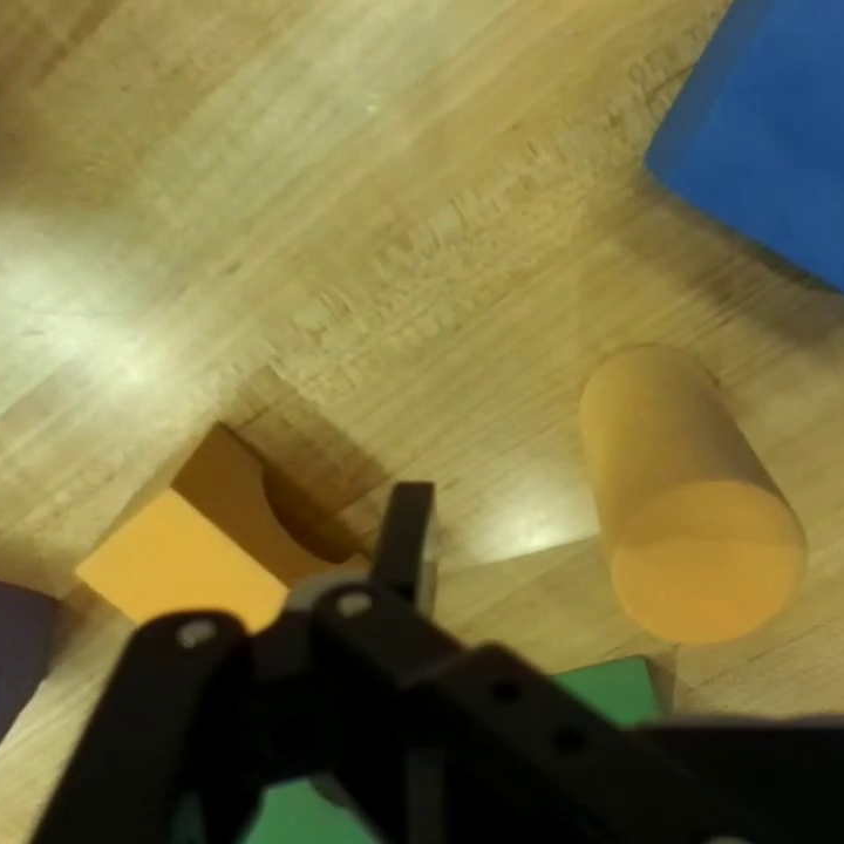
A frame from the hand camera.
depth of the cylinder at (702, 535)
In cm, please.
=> ~16.2 cm
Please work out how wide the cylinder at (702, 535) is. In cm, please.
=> ~3.6 cm
